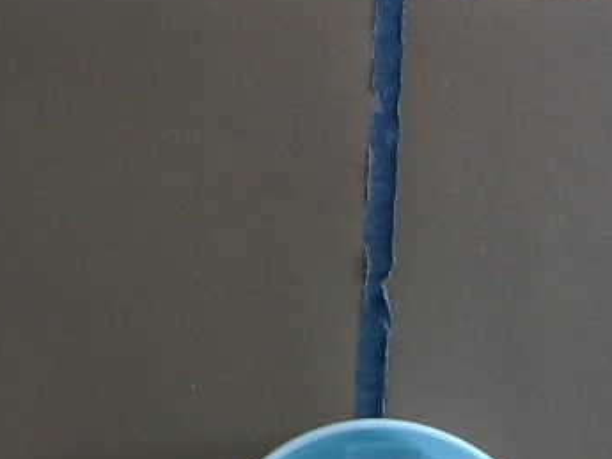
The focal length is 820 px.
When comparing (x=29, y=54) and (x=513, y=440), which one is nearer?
(x=513, y=440)

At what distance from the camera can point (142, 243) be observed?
0.264 m

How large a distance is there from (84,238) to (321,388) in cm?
9.0

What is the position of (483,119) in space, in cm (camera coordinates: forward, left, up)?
(26.1, -5.7, 3.5)

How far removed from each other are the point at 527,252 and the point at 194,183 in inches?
4.23

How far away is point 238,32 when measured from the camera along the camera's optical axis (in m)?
0.269

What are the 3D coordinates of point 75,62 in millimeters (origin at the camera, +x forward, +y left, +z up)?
(272, 78, 56)

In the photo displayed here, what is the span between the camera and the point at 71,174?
268 mm

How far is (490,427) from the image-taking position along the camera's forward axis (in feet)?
0.825

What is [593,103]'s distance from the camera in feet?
0.851

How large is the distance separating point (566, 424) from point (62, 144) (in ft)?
0.594

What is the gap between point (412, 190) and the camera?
260 mm

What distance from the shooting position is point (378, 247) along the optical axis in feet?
0.850

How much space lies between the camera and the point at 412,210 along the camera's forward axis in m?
0.260

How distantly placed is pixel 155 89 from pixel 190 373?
0.093m

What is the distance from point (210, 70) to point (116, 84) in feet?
0.105

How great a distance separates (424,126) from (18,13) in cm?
14.3

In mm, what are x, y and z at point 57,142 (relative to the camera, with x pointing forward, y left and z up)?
(270, 83, 29)

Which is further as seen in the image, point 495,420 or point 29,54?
point 29,54

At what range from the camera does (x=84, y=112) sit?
0.886ft
